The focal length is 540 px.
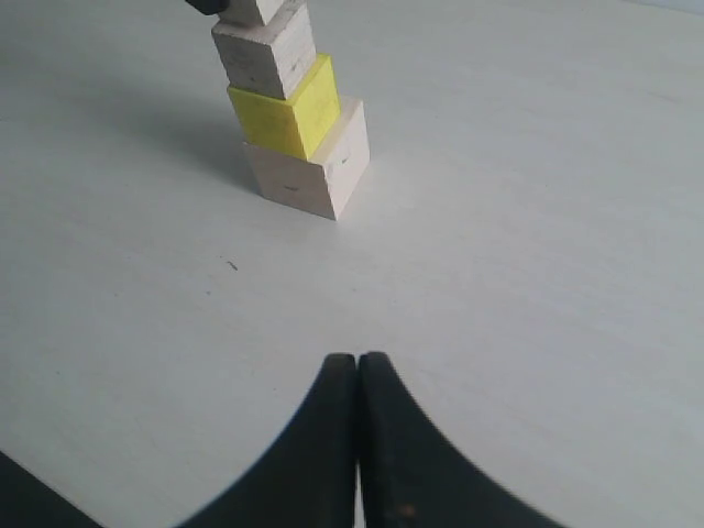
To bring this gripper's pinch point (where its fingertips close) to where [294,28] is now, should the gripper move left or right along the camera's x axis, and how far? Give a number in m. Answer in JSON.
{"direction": "left", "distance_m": 0.040}

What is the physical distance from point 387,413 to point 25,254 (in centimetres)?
55.6

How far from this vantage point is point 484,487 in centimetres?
6.9

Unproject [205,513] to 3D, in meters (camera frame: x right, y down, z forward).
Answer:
(-0.017, 0.032, 0.064)

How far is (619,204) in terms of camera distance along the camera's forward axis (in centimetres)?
48.0

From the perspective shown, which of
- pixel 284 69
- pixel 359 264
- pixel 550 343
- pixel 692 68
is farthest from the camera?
pixel 692 68

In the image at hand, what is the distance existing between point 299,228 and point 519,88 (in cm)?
27.7

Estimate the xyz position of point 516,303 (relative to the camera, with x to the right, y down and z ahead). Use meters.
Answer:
(0.136, 0.049, 0.443)

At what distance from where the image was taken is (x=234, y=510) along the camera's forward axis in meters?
0.064

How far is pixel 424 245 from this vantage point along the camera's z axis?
19.05 inches

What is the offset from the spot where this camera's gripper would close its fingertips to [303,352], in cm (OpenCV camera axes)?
(-4.0, 5.6, 32.5)

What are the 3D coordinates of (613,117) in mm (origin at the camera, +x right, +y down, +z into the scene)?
(257, -123, 534)

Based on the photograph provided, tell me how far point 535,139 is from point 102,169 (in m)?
0.452

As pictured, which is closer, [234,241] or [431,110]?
[234,241]

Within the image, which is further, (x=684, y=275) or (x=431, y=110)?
(x=431, y=110)

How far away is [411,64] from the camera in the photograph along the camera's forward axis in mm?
616

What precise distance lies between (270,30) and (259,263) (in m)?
0.211

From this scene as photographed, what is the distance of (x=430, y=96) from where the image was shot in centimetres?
58.5

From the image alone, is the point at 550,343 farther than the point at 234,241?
No

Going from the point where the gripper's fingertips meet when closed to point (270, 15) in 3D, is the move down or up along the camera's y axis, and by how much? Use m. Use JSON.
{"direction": "up", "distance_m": 0.184}

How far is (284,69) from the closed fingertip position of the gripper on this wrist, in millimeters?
307

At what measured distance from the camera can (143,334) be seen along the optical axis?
1.553 feet

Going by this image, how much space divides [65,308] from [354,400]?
18.93 inches

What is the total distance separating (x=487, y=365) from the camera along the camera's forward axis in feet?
1.372

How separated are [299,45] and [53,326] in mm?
332

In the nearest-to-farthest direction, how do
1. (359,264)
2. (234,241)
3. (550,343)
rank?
(550,343), (359,264), (234,241)

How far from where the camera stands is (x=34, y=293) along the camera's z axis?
0.514 metres
